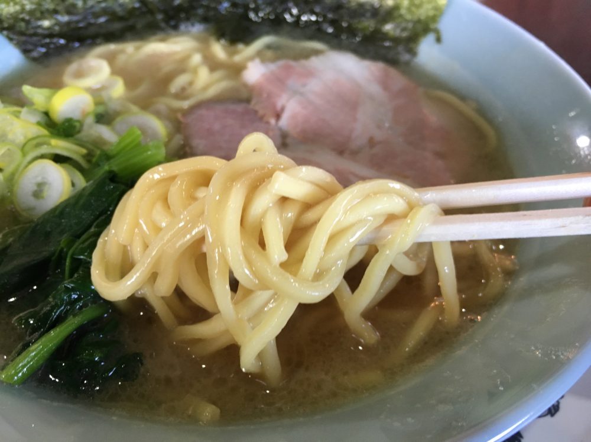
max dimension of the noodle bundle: 8.4 cm
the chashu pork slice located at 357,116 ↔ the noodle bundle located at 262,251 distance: 10.1 cm
